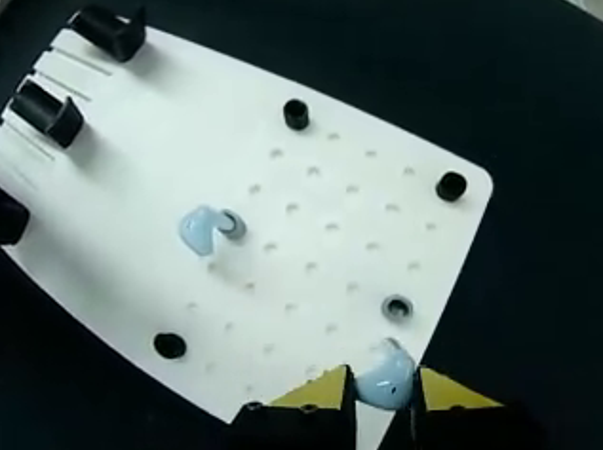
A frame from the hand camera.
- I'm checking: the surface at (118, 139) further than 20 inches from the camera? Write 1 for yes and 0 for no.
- 0
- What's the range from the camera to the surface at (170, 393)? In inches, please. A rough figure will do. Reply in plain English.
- Depth: 7 inches.
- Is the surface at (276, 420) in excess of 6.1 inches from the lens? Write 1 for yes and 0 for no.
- 0
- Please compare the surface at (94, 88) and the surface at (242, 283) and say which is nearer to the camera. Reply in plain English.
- The surface at (242, 283) is the nearer one.
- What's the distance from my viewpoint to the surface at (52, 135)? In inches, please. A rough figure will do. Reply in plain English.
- 7 inches from the camera.
